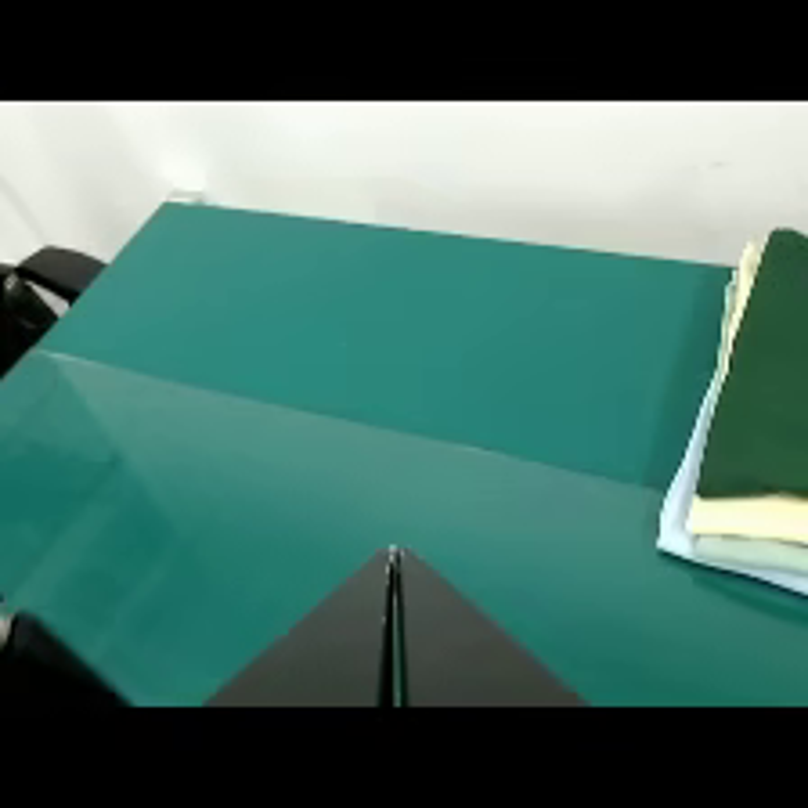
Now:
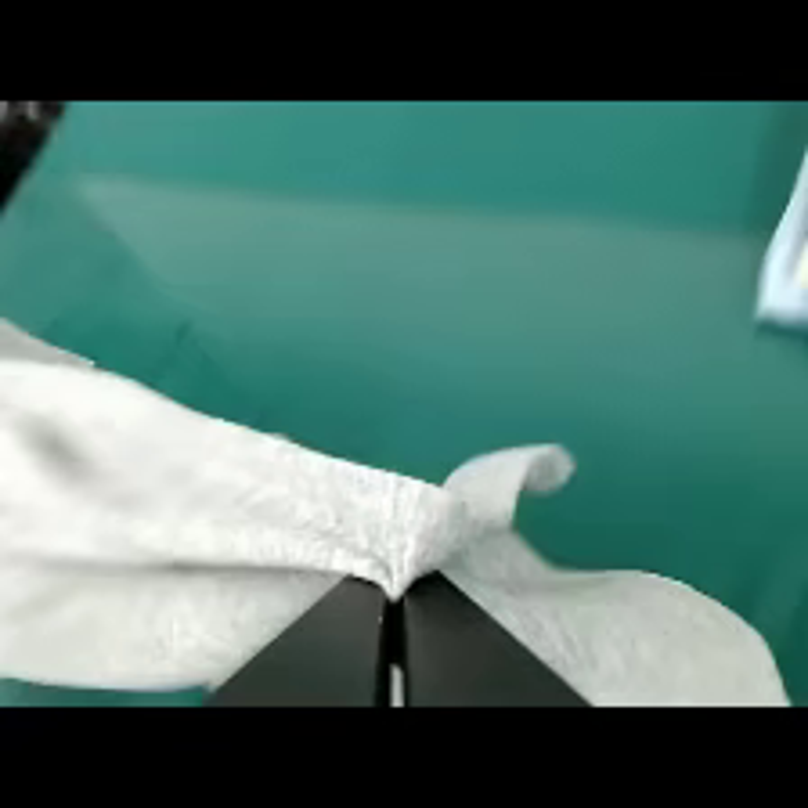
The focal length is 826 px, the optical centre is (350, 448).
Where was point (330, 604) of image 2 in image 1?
on the gripper
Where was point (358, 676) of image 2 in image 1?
on the gripper
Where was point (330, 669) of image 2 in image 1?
on the gripper
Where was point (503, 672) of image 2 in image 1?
on the gripper
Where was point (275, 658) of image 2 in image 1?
on the gripper
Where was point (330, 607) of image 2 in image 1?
on the gripper
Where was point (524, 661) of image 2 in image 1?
on the gripper
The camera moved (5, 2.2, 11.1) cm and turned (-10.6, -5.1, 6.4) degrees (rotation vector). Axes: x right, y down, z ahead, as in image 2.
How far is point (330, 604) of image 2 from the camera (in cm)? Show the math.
Same point in image 1: it moves with the camera, so can't triangulate
Depth ≈ 13.6 cm
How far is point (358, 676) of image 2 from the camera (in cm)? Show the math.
Same point in image 1: it moves with the camera, so can't triangulate
Depth ≈ 11.3 cm
